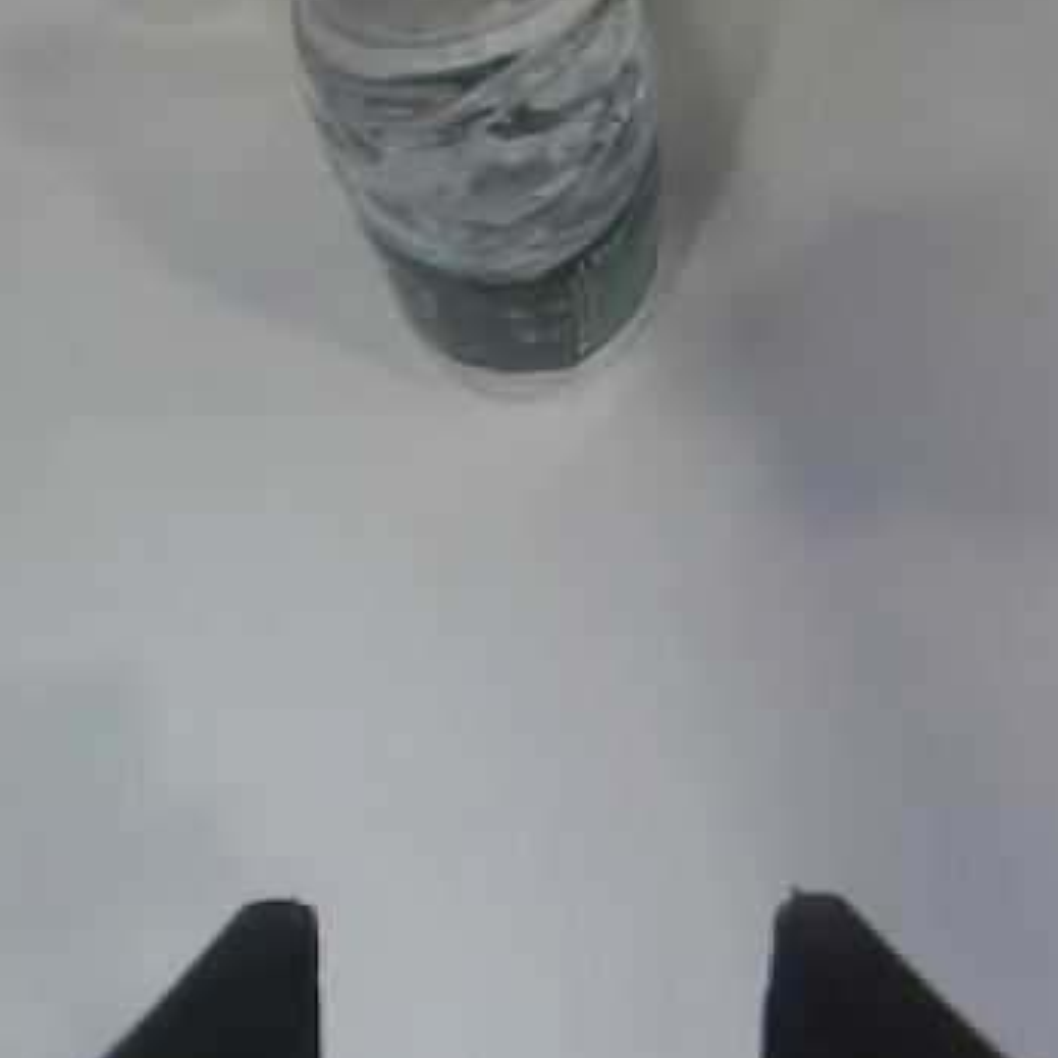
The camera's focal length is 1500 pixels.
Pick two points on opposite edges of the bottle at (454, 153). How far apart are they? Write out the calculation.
True span: about 5.7 cm
Edges: (332, 160), (656, 144)
Apparent span = sqrt((656 - 332)^2 + (160 - 144)^2) = 324 px
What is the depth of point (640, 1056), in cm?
31.8
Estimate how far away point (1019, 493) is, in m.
0.330
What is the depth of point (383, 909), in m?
0.329
